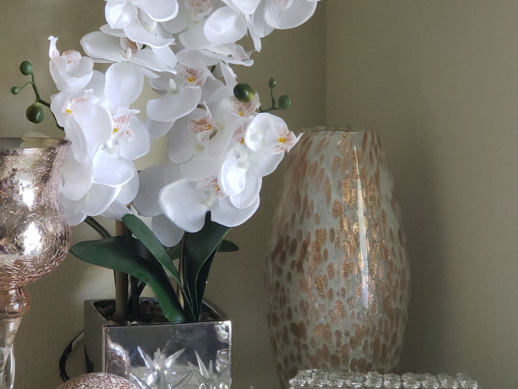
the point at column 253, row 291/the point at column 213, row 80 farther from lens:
The point at column 253, row 291
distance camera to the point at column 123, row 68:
1072 millimetres
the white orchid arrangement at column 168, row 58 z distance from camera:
1071 millimetres
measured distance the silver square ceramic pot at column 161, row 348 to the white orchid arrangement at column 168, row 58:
261 millimetres
